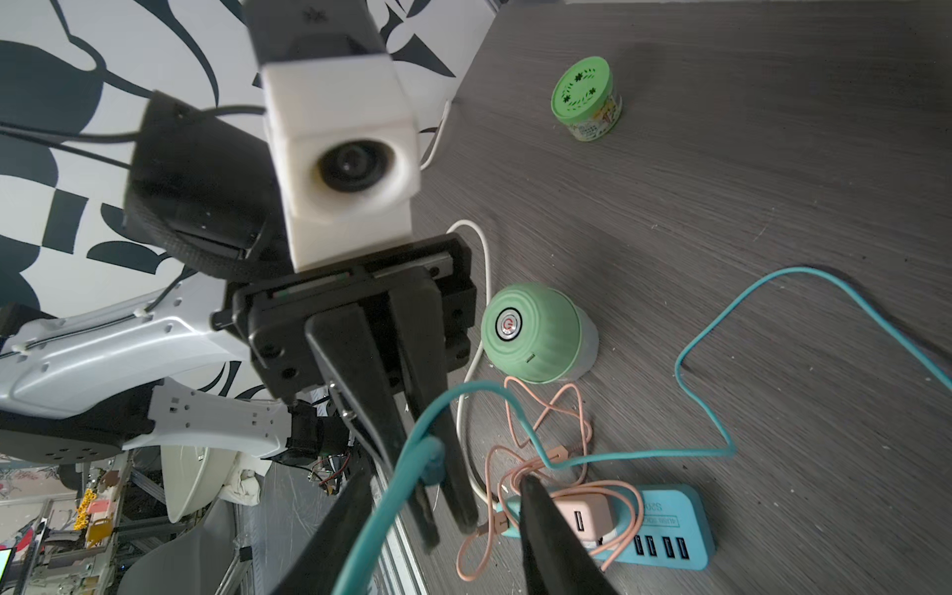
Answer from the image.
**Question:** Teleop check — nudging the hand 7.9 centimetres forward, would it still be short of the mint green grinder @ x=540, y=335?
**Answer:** yep

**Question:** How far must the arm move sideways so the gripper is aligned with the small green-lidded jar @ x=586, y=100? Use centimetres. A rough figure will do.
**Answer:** 14 centimetres to the right

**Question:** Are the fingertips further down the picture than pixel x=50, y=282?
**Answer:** yep

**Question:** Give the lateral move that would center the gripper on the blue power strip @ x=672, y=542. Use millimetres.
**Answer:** 161 millimetres to the right

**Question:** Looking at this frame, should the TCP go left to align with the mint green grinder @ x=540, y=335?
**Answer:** nope

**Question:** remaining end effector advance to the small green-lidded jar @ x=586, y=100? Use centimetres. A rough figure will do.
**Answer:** about 36 centimetres

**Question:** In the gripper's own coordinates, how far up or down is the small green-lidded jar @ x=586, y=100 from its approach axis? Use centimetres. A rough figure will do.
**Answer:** 11 centimetres up

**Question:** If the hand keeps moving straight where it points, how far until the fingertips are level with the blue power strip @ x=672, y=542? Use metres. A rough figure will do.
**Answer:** about 0.09 metres

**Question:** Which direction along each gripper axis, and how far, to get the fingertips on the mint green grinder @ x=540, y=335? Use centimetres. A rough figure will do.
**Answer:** 7 centimetres to the right, 6 centimetres down, 18 centimetres forward

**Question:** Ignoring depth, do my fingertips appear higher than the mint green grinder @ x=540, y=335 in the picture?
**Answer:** nope

